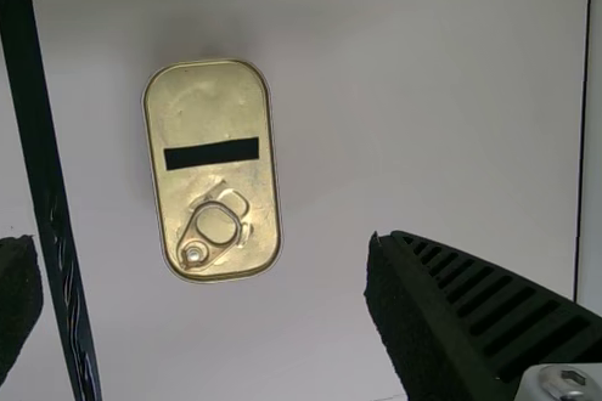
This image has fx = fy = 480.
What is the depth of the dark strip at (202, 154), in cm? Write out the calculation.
Real size ≈ 4.2 cm
Opposite edges: (166, 159), (258, 147)
Size in the image = √((258 - 166)² + (159 - 147)²) = 93 px
Depth = focal length × real size / size in the image = 480 × 4.2 / 93 = 21.7 cm
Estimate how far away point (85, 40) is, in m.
0.24
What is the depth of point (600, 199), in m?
0.28
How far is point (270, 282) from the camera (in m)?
0.28
